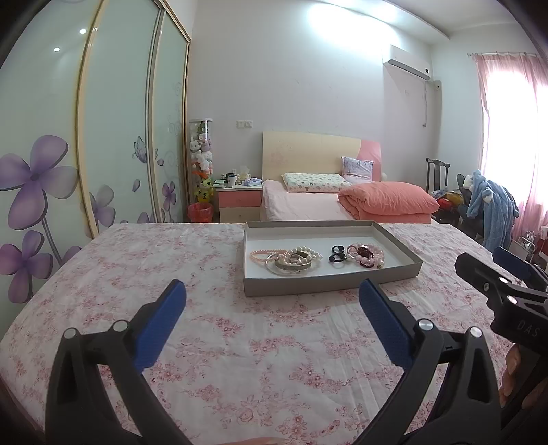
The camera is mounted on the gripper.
distance the spot at (172, 243) and the spot at (423, 287)
Report lengths in cm. Round it. 53
Tell me the distance from the viewpoint to the spot at (139, 164). Report lengths in cm. Round it. 123
Which one is closer to the lens, the spot at (423, 287) or the spot at (195, 253), in this image? spot at (423, 287)
How distant is the spot at (195, 253) from the spot at (339, 143)? Report lengths in cm. Round it. 230
Please compute the straight-line distance between the spot at (396, 383) and the spot at (139, 164). Report lengths in cm. Round it. 164
Is the spot at (214, 320) nearer than 40cm to the camera or not? Yes or no? yes
